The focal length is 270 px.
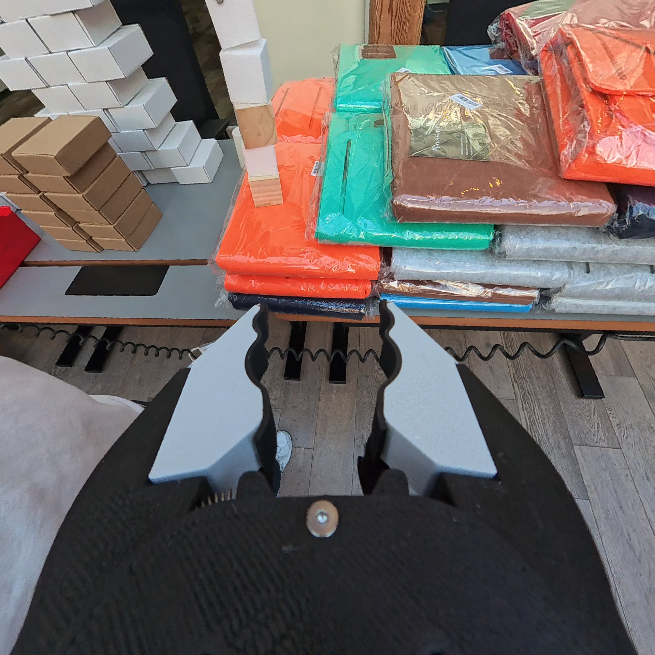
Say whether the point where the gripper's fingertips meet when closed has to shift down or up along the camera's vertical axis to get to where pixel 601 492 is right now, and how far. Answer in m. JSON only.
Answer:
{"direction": "down", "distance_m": 0.598}

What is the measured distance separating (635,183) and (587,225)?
0.056 meters

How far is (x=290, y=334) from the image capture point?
1377 millimetres

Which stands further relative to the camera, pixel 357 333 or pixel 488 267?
pixel 357 333

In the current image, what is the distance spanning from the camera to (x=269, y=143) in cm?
40.8

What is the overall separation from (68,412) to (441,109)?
572mm

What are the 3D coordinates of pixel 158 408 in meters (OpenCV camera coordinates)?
(-0.047, 0.023, 0.077)

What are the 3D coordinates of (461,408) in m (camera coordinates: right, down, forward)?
(0.037, 0.022, 0.076)

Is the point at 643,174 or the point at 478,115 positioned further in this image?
the point at 478,115

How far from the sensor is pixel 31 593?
154 millimetres

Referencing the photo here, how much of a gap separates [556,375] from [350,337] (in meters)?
0.912

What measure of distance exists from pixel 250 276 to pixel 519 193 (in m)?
0.413

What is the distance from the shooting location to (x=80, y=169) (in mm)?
596

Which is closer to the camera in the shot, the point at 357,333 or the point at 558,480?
the point at 558,480

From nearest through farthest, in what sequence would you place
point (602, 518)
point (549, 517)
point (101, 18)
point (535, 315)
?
point (549, 517), point (535, 315), point (101, 18), point (602, 518)

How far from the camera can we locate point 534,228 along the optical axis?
382mm

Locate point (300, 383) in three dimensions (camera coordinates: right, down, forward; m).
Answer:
(-0.128, 0.260, 1.283)

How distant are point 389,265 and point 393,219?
8.0 cm

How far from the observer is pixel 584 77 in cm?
35.9

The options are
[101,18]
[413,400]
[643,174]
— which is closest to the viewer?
[413,400]

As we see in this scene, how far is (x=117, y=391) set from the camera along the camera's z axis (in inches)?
53.14

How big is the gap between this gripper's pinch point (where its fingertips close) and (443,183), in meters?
0.304

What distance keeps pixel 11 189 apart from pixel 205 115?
0.856 m

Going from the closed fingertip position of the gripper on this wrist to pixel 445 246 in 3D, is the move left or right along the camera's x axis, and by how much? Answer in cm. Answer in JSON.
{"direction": "right", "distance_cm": 17.8}

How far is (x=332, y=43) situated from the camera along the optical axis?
204.3 centimetres

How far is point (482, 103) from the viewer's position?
433 mm

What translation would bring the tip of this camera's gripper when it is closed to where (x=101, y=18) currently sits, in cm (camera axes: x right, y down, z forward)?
(-50.5, -67.8, 46.2)
